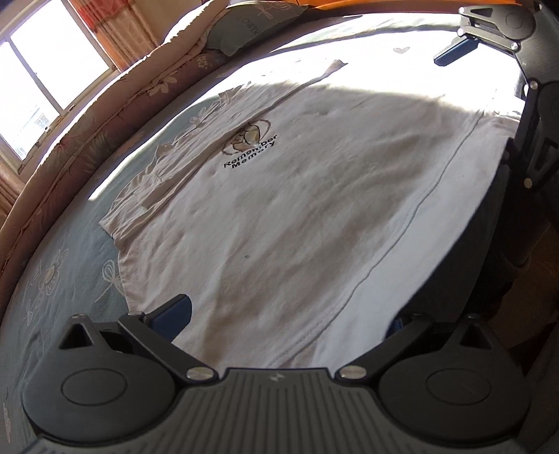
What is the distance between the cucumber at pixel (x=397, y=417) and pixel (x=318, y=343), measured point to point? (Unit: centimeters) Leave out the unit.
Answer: No cucumber in view
Does pixel (x=322, y=324) or pixel (x=89, y=239) sit farther from the camera?
Answer: pixel (x=89, y=239)
